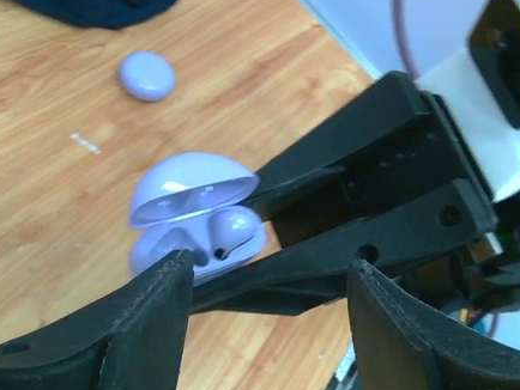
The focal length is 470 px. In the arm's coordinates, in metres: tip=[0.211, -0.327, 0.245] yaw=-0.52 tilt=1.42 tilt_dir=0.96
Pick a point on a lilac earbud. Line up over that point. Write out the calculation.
Lilac earbud: pixel (233, 226)
Going straight down, the gripper lands at: (230, 292)
Error right in the image ≈ -0.009 m
Error up in the image ≈ 0.016 m
Image right, in the arm's axes = (cos(yaw), sin(yaw)) = (cos(-0.52), sin(-0.52)) = (0.868, -0.497)
Image up, in the arm's axes = (-sin(yaw), cos(yaw)) = (0.497, 0.868)
Move = error right × image right + error up × image up = -0.009 × (0.868, -0.497) + 0.016 × (0.497, 0.868) = (0.000, 0.018) m
Goal = tip + move = (0.211, -0.327) + (0.000, 0.018) = (0.211, -0.309) m
Distance to move = √(0.000² + 0.018²) = 0.018 m
Lined up already (within 0.02 m)? 0.018 < 0.02, so yes
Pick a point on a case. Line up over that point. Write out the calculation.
Case: pixel (185, 208)
Going straight down, the gripper lands at: (230, 292)
Error right in the image ≈ -0.026 m
Error up in the image ≈ 0.017 m
Image right, in the arm's axes = (cos(yaw), sin(yaw)) = (cos(-0.52), sin(-0.52)) = (0.868, -0.497)
Image up, in the arm's axes = (-sin(yaw), cos(yaw)) = (0.497, 0.868)
Move = error right × image right + error up × image up = -0.026 × (0.868, -0.497) + 0.017 × (0.497, 0.868) = (-0.014, 0.028) m
Goal = tip + move = (0.211, -0.327) + (-0.014, 0.028) = (0.197, -0.299) m
Distance to move = √((-0.014)² + 0.028²) = 0.031 m
Lined up already (within 0.02 m)? 0.031 ≥ 0.02, so no
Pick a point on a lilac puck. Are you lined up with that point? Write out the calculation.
Lilac puck: pixel (147, 77)
Going straight down, the gripper lands at: (230, 292)
Error right in the image ≈ -0.022 m
Error up in the image ≈ 0.254 m
Image right, in the arm's axes = (cos(yaw), sin(yaw)) = (cos(-0.52), sin(-0.52)) = (0.868, -0.497)
Image up, in the arm's axes = (-sin(yaw), cos(yaw)) = (0.497, 0.868)
Move = error right × image right + error up × image up = -0.022 × (0.868, -0.497) + 0.254 × (0.497, 0.868) = (0.107, 0.231) m
Goal = tip + move = (0.211, -0.327) + (0.107, 0.231) = (0.318, -0.096) m
Distance to move = √(0.107² + 0.231²) = 0.255 m
Lined up (within 0.02 m)? 0.255 ≥ 0.02, so no
